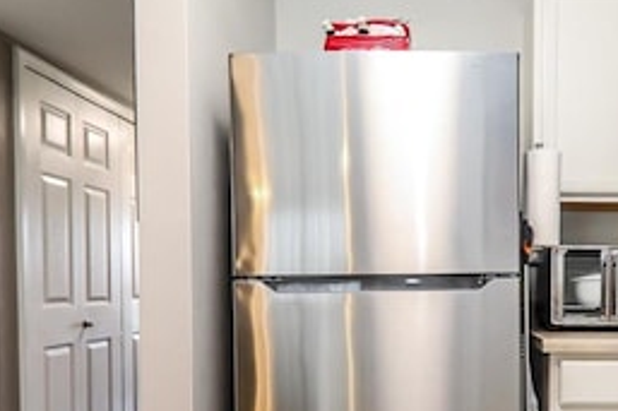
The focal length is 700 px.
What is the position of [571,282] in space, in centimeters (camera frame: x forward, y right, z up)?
(214, 85, -24)

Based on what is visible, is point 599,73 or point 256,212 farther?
point 599,73

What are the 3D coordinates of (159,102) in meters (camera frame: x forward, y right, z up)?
(1.91, -0.35, 0.25)

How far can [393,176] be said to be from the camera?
71.0 inches

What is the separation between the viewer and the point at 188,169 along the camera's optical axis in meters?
1.88

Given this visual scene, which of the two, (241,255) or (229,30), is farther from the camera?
(229,30)

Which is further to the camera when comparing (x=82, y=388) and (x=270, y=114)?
(x=82, y=388)

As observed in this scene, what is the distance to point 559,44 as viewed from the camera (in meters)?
2.31

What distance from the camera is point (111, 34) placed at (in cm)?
327

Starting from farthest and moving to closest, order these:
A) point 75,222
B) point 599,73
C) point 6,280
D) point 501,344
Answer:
1. point 75,222
2. point 6,280
3. point 599,73
4. point 501,344

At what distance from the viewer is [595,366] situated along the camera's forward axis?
187 centimetres

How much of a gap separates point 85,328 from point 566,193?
250 cm

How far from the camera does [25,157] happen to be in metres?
3.30

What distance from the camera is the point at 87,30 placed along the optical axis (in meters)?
3.23

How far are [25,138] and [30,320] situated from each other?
77 cm

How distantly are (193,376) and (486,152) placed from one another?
0.94 meters

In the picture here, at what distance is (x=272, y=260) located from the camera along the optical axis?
185 centimetres

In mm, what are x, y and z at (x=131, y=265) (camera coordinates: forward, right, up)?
(4298, -983, -370)

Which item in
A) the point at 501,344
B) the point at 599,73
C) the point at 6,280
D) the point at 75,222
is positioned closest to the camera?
the point at 501,344

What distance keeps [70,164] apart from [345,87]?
7.37 feet

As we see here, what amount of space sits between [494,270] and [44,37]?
7.72 feet

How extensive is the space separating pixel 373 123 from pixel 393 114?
0.05 m

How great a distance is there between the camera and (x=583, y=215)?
2.52 m
